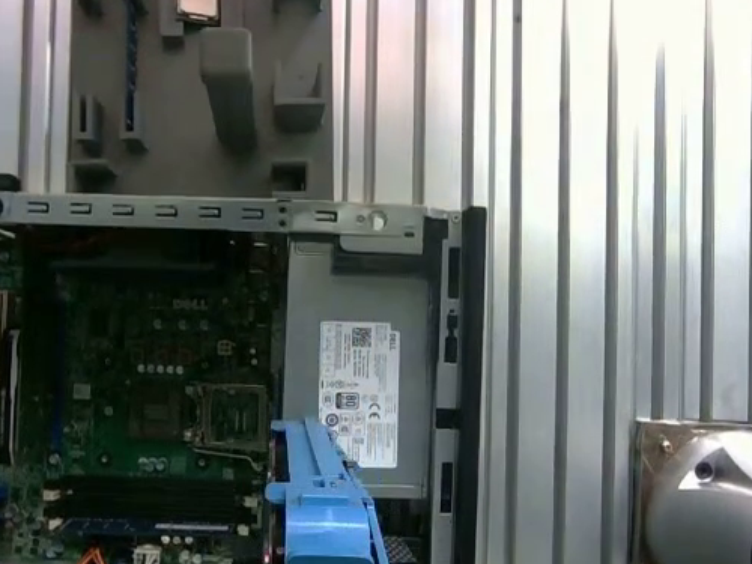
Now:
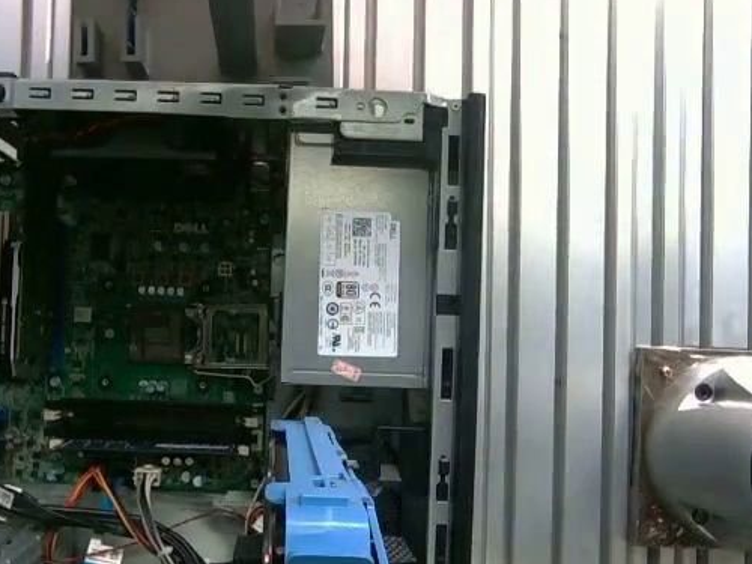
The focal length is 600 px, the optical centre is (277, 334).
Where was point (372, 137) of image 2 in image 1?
[371, 250]
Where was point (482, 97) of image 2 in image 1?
[482, 208]
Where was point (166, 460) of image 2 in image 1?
[165, 539]
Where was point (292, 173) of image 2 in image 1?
[290, 282]
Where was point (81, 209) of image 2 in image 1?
[80, 286]
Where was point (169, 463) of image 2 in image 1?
[168, 542]
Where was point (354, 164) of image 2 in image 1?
[353, 273]
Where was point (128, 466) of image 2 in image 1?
[128, 545]
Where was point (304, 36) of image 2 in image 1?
[304, 113]
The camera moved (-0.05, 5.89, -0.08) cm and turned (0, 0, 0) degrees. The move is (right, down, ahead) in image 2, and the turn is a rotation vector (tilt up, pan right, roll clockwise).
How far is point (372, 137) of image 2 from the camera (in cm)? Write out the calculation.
In image 1: (371, 250)
Lens distortion: small
Corrected for the turn = (371, 250) rotated by (0, 0, 0) degrees = (371, 250)
Disparity in y = 250 - 137 = 113 px
Pixels from centre = 250 - 334 = -84 px
Depth = (focal length * move down - pixels from centre * move ahead) / disparity = (600 * 5.89 - (-84) * (-0.08)) / 113 = (3534 - 6.72) / 113 = 3527.28 / 113 = 31.2 cm
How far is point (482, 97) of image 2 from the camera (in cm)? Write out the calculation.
In image 1: (482, 208)
Lens distortion: small
Corrected for the turn = (482, 208) rotated by (0, 0, 0) degrees = (482, 208)
Disparity in y = 208 - 97 = 111 px
Pixels from centre = 208 - 334 = -126 px
Depth = (focal length * move down - pixels from centre * move ahead) / disparity = (600 * 5.89 - (-126) * (-0.08)) / 111 = (3534 - 10.08) / 111 = 3523.92 / 111 = 31.7 cm
